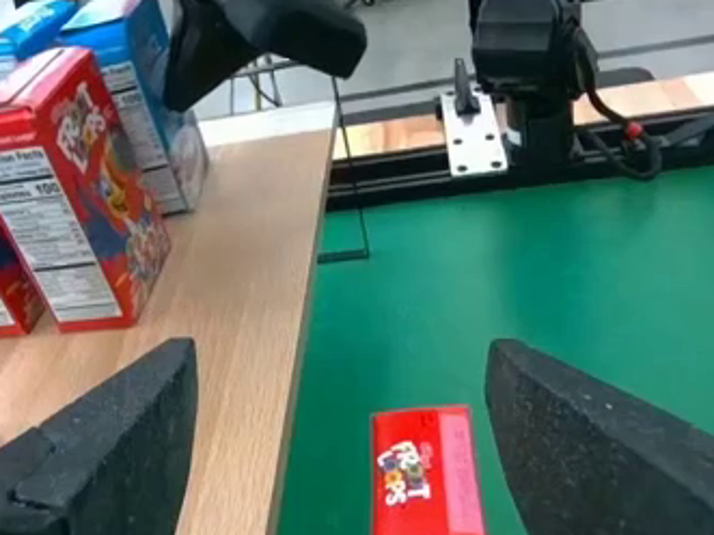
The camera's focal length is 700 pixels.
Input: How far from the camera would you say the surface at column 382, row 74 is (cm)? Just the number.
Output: 299.9
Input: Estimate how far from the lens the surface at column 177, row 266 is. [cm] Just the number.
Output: 37.9
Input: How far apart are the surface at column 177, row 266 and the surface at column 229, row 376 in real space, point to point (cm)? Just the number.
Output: 9.9
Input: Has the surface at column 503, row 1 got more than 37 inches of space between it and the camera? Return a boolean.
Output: False
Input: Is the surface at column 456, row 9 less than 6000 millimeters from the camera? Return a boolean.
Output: True
